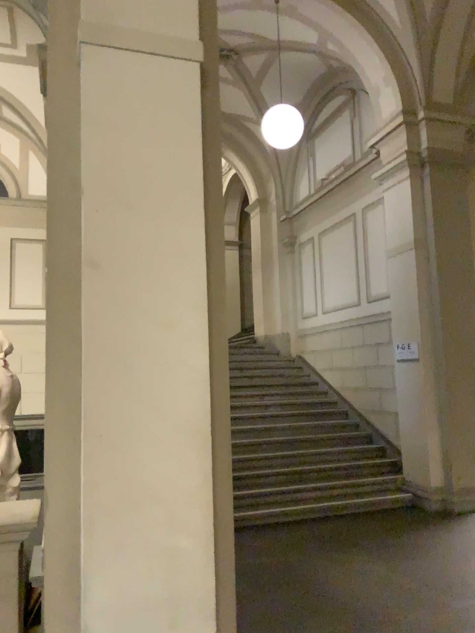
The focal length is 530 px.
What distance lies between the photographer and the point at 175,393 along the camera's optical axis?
230 cm

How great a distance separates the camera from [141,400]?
226 cm

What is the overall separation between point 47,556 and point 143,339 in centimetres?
100

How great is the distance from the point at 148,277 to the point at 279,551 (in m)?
3.33

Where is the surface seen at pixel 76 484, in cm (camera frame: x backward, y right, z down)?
(-227, -70, 73)

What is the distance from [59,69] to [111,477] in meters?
1.85

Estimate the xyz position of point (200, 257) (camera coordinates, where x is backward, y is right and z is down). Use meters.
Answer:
(-2.40, -0.17, -0.26)

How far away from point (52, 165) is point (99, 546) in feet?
5.59

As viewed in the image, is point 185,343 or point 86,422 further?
point 185,343

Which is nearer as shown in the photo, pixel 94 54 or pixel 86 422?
pixel 86 422

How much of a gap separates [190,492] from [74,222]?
131 cm

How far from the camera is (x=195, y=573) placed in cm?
224

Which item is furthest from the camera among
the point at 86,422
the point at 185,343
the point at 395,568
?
the point at 395,568

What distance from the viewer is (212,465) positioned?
241 cm

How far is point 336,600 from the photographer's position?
145 inches

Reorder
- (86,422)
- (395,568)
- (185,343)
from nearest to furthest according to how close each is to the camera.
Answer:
(86,422) < (185,343) < (395,568)

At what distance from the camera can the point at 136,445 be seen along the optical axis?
2.23 meters

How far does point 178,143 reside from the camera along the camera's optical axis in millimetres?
2436

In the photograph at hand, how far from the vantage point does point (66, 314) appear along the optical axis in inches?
92.8

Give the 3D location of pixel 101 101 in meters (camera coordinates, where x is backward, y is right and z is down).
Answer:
(-2.36, -0.62, -0.96)

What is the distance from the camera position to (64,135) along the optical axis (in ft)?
7.98

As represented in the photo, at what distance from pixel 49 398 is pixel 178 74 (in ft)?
5.28
